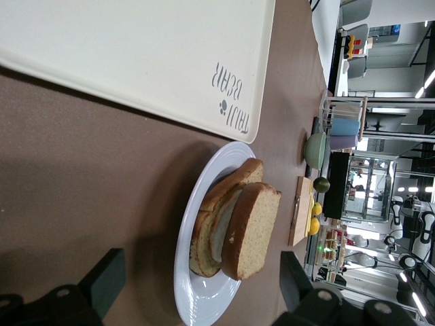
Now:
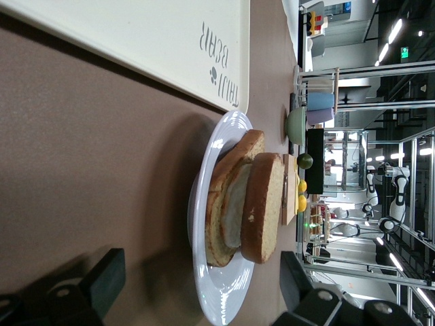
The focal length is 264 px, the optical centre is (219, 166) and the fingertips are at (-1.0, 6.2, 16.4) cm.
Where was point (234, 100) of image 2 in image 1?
[244, 128]
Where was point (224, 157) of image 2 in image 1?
[222, 181]
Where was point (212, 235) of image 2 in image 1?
[200, 249]
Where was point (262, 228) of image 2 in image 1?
[240, 250]
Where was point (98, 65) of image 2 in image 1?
[115, 107]
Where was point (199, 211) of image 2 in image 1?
[185, 228]
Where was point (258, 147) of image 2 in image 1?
[256, 175]
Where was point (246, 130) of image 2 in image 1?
[247, 158]
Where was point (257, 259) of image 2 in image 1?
[234, 276]
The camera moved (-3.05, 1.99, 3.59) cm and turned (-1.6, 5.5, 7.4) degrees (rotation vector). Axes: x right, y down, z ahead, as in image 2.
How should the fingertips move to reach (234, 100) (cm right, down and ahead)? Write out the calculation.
In image 1: (244, 128)
Lens distortion: small
Without the rotation = (244, 128) rotated by (1.6, -5.5, -7.4) degrees = (213, 119)
Parallax in x = 213 - 234 = -21 px
Pixels from centre = 213 - 219 = -6 px
Depth = (focal length * move right - pixels from centre * move ahead) / parallax = (264 * (-3.05) - (-6) * 3.59) / (-21) = (-805.2 - (-21.54)) / (-21) = -783.66 / (-21) = 37.3 cm
Right of the camera = (x - centre x) * depth / focal length = (234 - 219) * 37.3 / 264 = 2.1 cm
Down from the camera = (y - centre y) * depth / focal length = (100 - 166) * 37.3 / 264 = -9.3 cm
Offset = (right, down, depth) - fingertips = (2.1, -9.3, 37.3) - (-1.0, 6.2, 16.4) = (3.1, -15.5, 20.9) cm
Is that point where the fingertips would close? no
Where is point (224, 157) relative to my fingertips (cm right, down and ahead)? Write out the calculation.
In image 1: (222, 181)
Lens distortion: small
Without the rotation = (222, 181) rotated by (1.6, -5.5, -7.4) degrees = (198, 175)
Parallax in x = 198 - 224 = -26 px
Pixels from centre = 198 - 219 = -21 px
Depth = (focal length * move right - pixels from centre * move ahead) / parallax = (264 * (-3.05) - (-21) * 3.59) / (-26) = (-805.2 - (-75.39)) / (-26) = -729.81 / (-26) = 28.1 cm
Right of the camera = (x - centre x) * depth / focal length = (224 - 219) * 28.1 / 264 = 0.5 cm
Down from the camera = (y - centre y) * depth / focal length = (157 - 166) * 28.1 / 264 = -1.0 cm
Offset = (right, down, depth) - fingertips = (0.5, -1.0, 28.1) - (-1.0, 6.2, 16.4) = (1.5, -7.2, 11.7) cm
Is that point where the fingertips would close? no
